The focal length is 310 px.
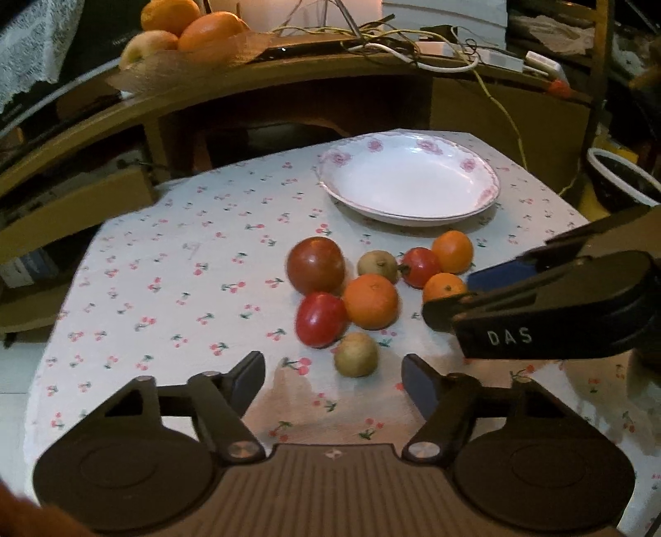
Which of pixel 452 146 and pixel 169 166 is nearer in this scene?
pixel 452 146

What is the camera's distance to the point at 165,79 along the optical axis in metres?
0.256

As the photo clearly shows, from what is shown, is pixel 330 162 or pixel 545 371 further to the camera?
pixel 330 162

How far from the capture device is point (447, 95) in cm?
38.5

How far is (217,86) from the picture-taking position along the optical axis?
0.286 m

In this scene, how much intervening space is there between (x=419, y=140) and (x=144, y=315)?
343mm

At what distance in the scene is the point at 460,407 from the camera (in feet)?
0.249

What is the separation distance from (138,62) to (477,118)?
1.611ft

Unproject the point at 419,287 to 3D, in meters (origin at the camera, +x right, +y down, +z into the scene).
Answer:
(0.061, 0.001, 0.210)

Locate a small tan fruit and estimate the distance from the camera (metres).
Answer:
(356, 354), 0.164 metres

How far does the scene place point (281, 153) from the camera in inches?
15.20

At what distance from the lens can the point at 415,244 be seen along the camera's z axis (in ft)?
0.812

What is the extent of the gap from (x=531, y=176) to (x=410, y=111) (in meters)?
0.235

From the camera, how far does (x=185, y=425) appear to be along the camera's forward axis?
0.150 m

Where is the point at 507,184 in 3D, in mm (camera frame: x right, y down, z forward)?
(209, -121, 310)

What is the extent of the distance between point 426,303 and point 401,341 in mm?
28

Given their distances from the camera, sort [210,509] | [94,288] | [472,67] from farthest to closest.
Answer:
[472,67] → [94,288] → [210,509]

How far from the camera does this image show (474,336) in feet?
0.367
